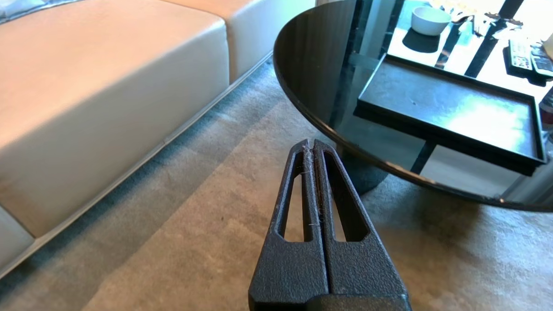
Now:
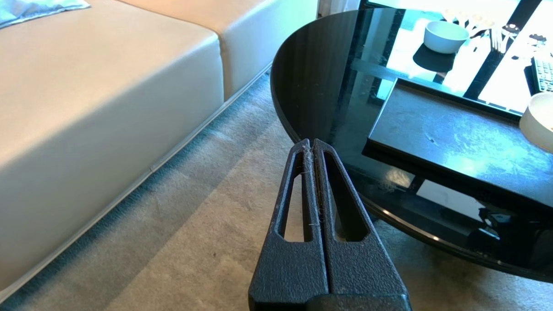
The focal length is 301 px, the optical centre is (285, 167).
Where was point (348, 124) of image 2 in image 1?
[341, 90]
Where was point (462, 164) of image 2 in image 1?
[439, 121]
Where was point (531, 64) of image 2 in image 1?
[508, 45]
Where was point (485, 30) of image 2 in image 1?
[468, 16]
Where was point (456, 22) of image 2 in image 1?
[442, 9]
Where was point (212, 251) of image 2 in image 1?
[220, 215]
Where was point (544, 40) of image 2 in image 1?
[521, 25]
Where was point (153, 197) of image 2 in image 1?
[165, 170]
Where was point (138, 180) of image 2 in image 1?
[153, 150]
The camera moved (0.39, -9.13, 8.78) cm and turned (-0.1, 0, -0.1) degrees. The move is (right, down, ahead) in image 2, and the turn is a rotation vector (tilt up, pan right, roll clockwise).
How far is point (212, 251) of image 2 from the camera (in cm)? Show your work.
Same point in image 1: (220, 215)
Lens distortion: small
With the camera's turn undone = (220, 215) rotated by (0.1, 0, 0.1) degrees = (220, 214)
Shift in y = 214 - 251 = -37 px
Pixels from centre = 214 - 167 = 47 px
Depth = (focal length · move down - pixels from centre · move ahead) / shift = (301 · (-9.13) - 47 · 8.78) / (-37) = (-2748.13 - 412.66) / (-37) = -3160.79 / (-37) = 85.4 cm
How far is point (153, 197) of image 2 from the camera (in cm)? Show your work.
Same point in image 1: (165, 170)
Lens distortion: small
With the camera's turn undone = (165, 170) rotated by (0.1, 0, 0.1) degrees = (165, 169)
Shift in y = 169 - 197 = -28 px
Pixels from centre = 169 - 167 = 2 px
Depth = (focal length · move down - pixels from centre · move ahead) / shift = (301 · (-9.13) - 2 · 8.78) / (-28) = (-2748.13 - 17.56) / (-28) = -2765.69 / (-28) = 98.8 cm
